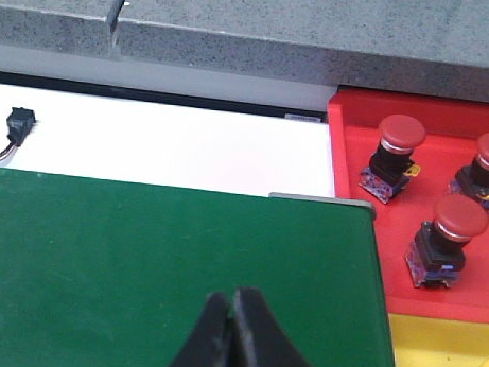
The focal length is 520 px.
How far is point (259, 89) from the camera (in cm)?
53.5
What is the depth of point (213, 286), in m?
0.328
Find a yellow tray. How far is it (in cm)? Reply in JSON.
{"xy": [439, 352], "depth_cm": 38.2}
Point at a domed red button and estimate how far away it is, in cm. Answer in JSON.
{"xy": [460, 217], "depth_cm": 37.0}
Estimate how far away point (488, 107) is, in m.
0.516
